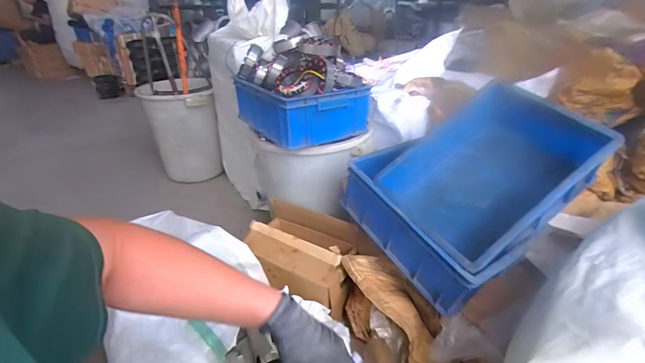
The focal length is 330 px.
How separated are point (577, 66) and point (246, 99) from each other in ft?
4.137

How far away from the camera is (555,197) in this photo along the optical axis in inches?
24.47

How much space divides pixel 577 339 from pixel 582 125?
1.509 ft

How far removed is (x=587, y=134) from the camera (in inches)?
26.02

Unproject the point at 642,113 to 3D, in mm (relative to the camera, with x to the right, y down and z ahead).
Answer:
(1246, -265, 1283)

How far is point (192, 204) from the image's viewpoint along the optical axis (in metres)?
1.671

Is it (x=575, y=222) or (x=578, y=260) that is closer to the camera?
(x=578, y=260)

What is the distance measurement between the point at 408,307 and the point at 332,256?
22.0 centimetres

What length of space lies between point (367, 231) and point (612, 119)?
4.133ft

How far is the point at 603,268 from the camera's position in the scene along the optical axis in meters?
0.484

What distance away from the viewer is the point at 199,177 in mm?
1901

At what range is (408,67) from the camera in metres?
1.331

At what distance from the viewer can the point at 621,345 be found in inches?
14.12

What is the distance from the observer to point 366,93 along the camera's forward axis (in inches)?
36.68

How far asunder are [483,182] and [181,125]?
127.6cm

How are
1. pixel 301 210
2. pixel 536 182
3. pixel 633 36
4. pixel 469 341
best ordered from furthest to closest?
pixel 633 36 → pixel 301 210 → pixel 536 182 → pixel 469 341

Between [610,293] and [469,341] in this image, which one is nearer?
[610,293]

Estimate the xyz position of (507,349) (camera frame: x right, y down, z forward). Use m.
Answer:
(0.332, 0.303, 0.593)

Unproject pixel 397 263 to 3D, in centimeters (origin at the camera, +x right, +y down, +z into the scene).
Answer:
(17.5, 19.1, 77.1)

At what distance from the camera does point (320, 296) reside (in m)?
0.868

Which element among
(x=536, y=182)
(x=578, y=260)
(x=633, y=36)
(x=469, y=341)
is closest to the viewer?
(x=578, y=260)

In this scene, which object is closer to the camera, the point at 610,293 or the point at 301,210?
the point at 610,293

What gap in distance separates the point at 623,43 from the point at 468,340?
4.128ft
